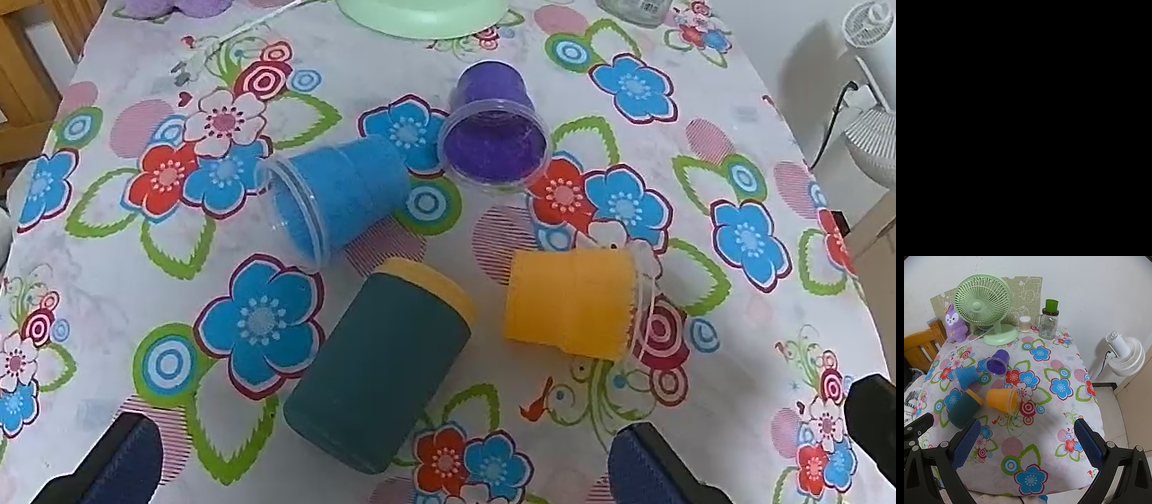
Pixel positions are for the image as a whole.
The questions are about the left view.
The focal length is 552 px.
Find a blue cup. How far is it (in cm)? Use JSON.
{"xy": [335, 195], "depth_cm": 32.1}
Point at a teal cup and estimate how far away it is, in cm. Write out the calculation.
Position in the image: (376, 372)
Edge pixels: (324, 451), (442, 277)
Apparent size = √((442 - 324)² + (451 - 277)²) = 210 px
Actual size ≈ 11.2 cm
Depth = focal length · actual size / apparent size = 552 · 11.2 / 210 = 29.4 cm
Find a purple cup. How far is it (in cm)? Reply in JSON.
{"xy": [494, 131], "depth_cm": 40.8}
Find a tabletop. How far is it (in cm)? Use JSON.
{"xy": [824, 210], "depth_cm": 39.1}
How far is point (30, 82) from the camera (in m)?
0.621
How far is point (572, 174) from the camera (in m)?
0.404
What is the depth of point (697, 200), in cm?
39.2
